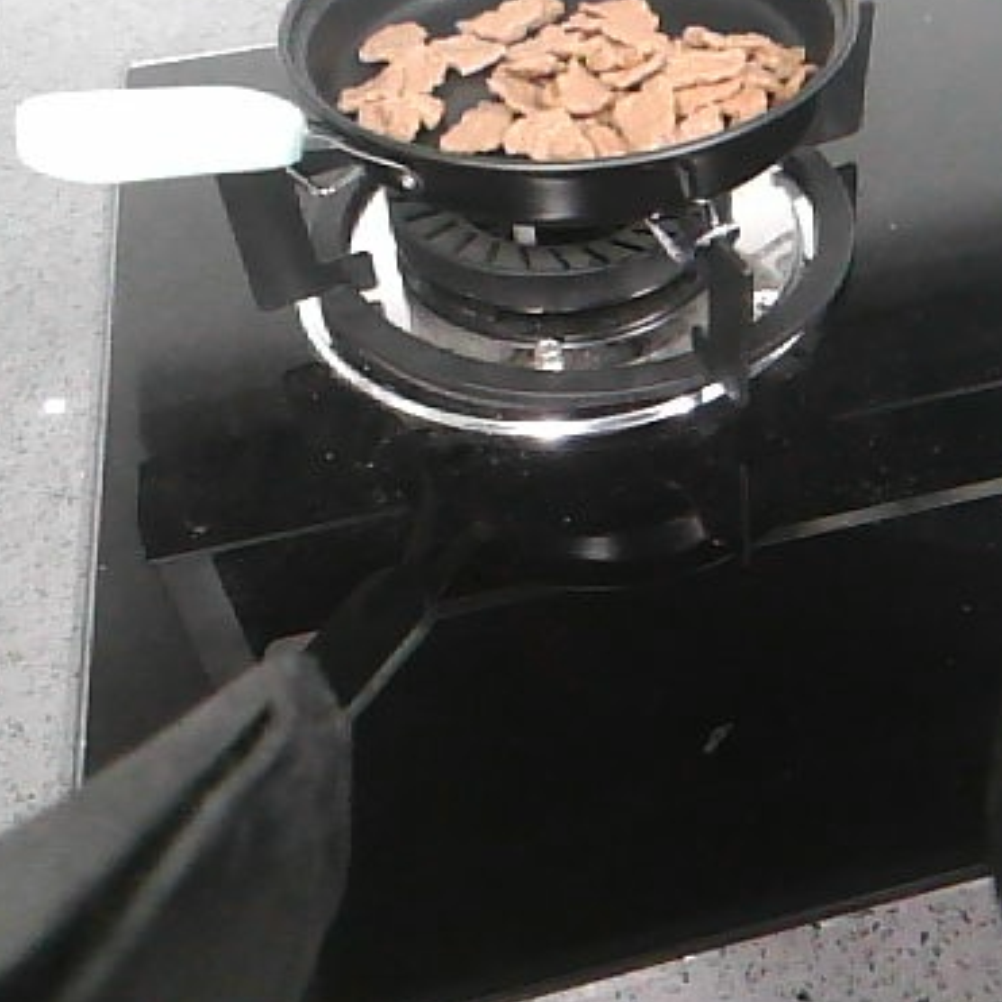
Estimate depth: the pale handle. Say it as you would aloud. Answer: Twenty-nine centimetres.
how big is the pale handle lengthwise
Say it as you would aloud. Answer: Six centimetres.
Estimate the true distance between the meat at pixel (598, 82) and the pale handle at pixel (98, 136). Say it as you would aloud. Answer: Fourteen centimetres.
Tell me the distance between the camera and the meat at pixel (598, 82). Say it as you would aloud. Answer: Thirty-eight centimetres.
